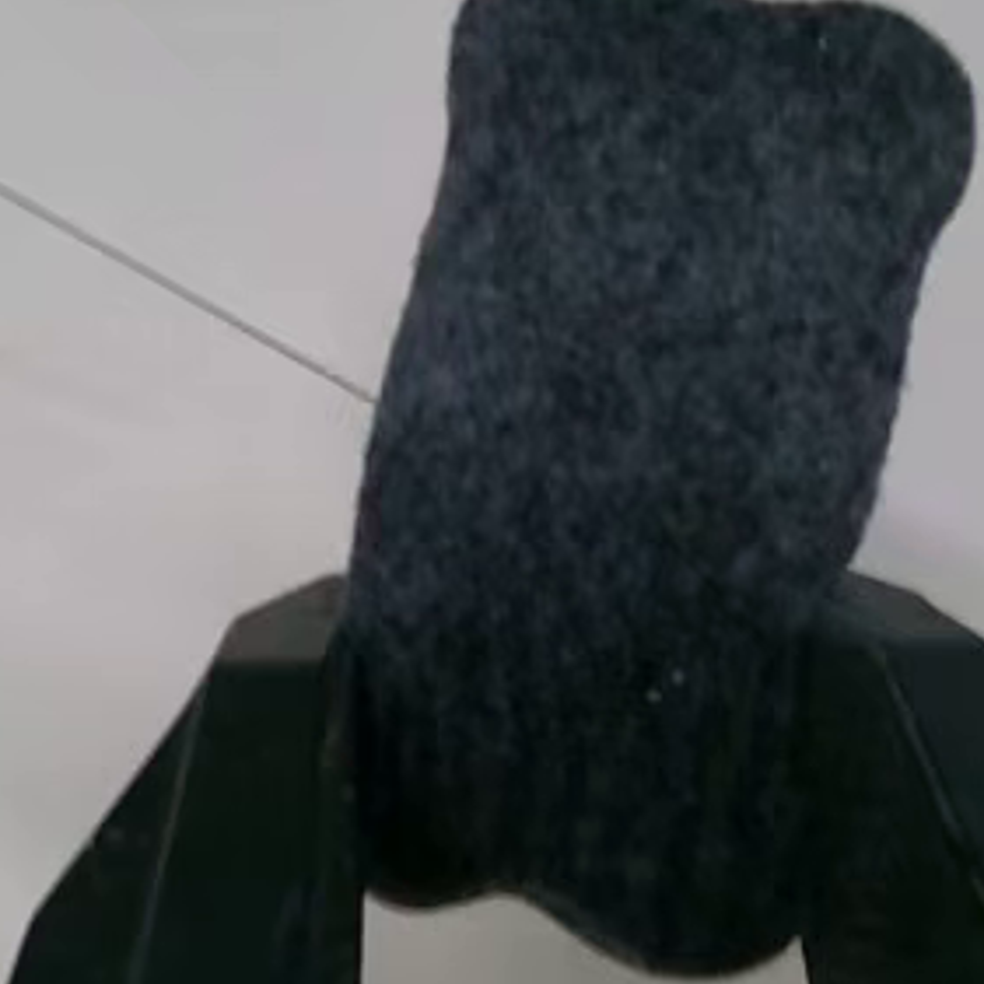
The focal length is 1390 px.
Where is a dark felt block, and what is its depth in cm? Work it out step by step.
Pixel: (698, 190)
Endpoints: (384, 396), (869, 506)
Span in pixels = sqrt((869 - 384)^2 + (506 - 396)^2) = 497 px
Physical span ≈ 3.1 cm
Distance = focal length * physical span / span in pixels = 1390 * 3.1 / 497 = 8.7 cm
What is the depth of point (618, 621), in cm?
8.2
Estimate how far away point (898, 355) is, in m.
0.089
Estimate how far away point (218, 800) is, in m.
0.069
